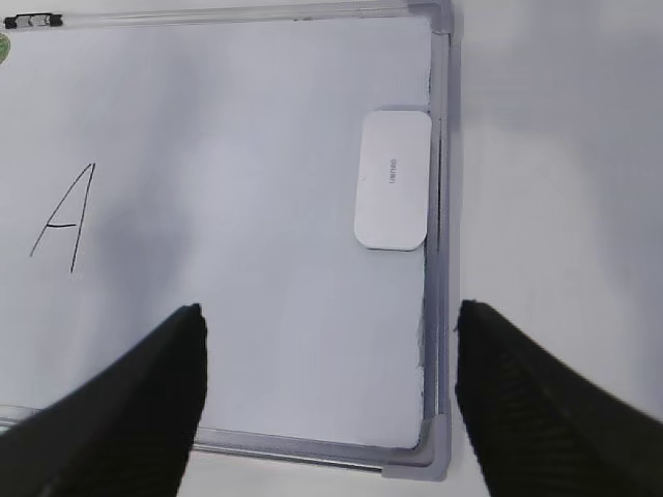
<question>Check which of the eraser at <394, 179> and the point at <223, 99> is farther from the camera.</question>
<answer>point at <223, 99></answer>
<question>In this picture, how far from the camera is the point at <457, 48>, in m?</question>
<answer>0.514</answer>
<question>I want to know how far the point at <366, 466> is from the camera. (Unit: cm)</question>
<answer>38.8</answer>
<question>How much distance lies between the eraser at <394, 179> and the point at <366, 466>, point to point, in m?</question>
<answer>0.230</answer>
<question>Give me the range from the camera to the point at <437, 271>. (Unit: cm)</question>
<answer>43.9</answer>
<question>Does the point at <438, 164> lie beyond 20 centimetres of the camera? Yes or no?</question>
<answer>Yes.</answer>
